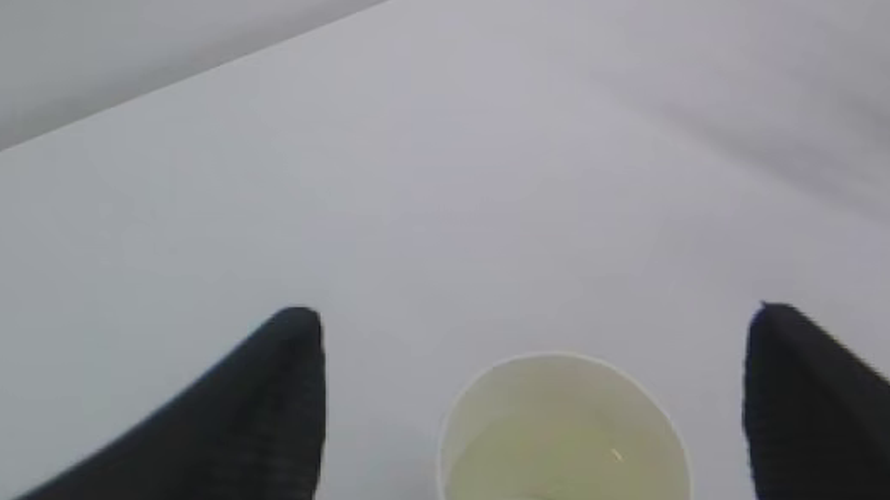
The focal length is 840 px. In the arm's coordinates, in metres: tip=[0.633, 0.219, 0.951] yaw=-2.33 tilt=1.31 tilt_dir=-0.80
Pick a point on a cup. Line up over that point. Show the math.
Cup: at (563, 470)
Where the gripper would land: below the image
Gap right in the image: about 0.036 m
Gap up in the image: about 0.084 m
Image right, in the arm's axes = (cos(yaw), sin(yaw)) = (cos(-2.33), sin(-2.33)) = (-0.688, -0.725)
Image up, in the arm's axes = (-sin(yaw), cos(yaw)) = (0.725, -0.688)
Move = gap right * image right + gap up * image up = 0.036 * (-0.688, -0.725) + 0.084 * (0.725, -0.688) = (0.036, -0.084) m
New position = tip + move = (0.633, 0.219) + (0.036, -0.084) = (0.669, 0.135) m
Length of the move = sqrt(0.036^2 + (-0.084)^2) = 0.091 m
Lined up before moving (within 0.02 m)? 0.091 >= 0.02, so no
